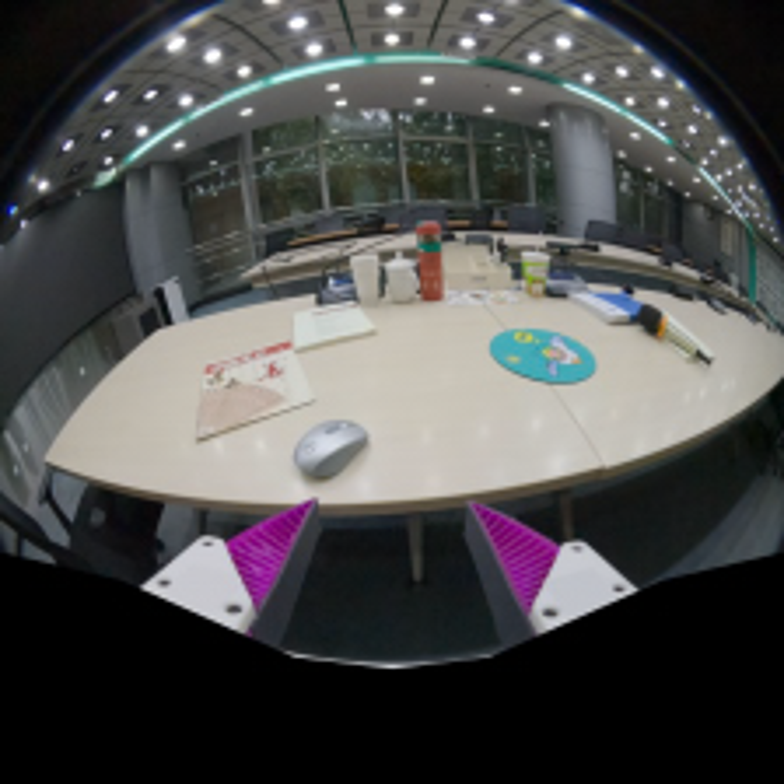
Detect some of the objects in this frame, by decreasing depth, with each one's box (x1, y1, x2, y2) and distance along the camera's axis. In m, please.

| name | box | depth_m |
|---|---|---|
| white mug | [385, 259, 420, 304] | 0.804 |
| white mug | [350, 256, 378, 304] | 0.774 |
| red bottle | [416, 220, 444, 301] | 0.736 |
| white notebook | [294, 301, 374, 350] | 0.729 |
| blue and white book | [570, 290, 640, 326] | 0.667 |
| round teal mouse pad | [490, 329, 595, 385] | 0.517 |
| silver computer mouse | [294, 420, 368, 480] | 0.345 |

